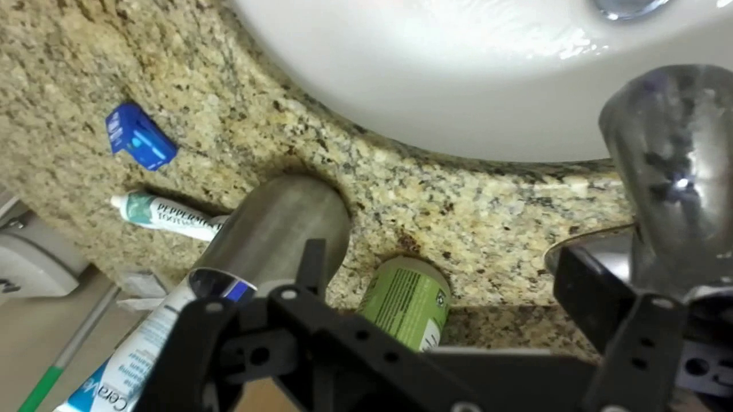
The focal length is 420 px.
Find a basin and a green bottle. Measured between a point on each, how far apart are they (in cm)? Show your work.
Basin: at (457, 96), depth ≈ 24.1 cm
Green bottle: at (406, 302), depth ≈ 30.5 cm
Gap across the image ≈ 13.5 cm
Depth gap = 30.5 - 24.1 = 6.4 cm
Straight-line distance = √(gap across the image² + depth gap²) = √(13.5² + 6.4²) = 14.9 cm
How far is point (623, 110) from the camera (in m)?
0.142
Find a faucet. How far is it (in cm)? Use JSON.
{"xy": [676, 177], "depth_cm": 13.9}
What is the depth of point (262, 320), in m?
0.112
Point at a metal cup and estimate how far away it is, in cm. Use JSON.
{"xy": [287, 229], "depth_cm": 27.3}
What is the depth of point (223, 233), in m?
0.282
